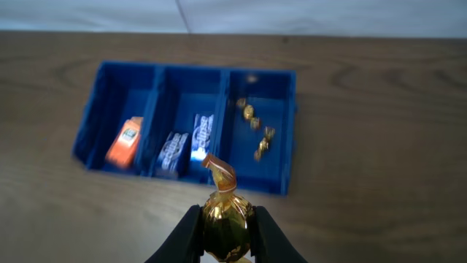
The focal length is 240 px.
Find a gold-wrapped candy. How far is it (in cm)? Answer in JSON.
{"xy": [228, 210], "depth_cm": 8.3}
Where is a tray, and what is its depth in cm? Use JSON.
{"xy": [164, 92], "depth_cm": 35.8}
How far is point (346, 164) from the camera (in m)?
0.367
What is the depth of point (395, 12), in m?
0.363
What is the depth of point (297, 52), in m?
0.436
